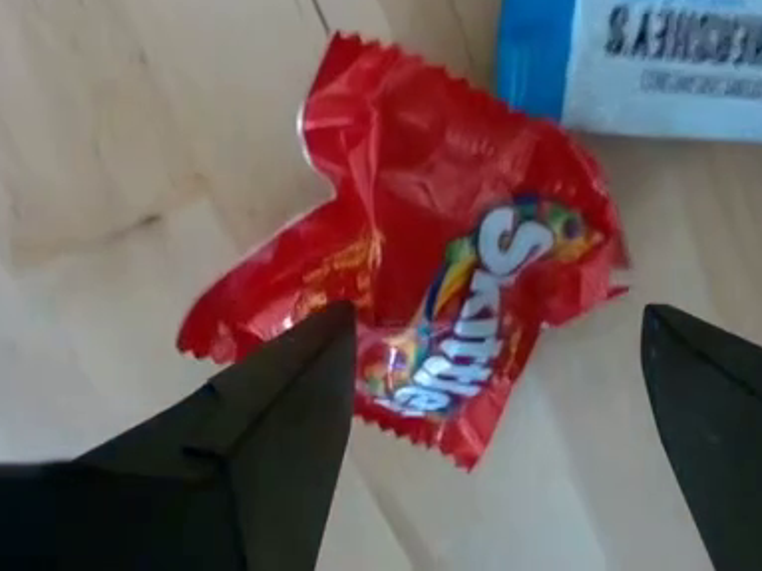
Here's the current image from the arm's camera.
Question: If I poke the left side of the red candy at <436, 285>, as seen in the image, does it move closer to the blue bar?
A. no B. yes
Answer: B

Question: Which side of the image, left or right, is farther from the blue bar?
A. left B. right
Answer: A

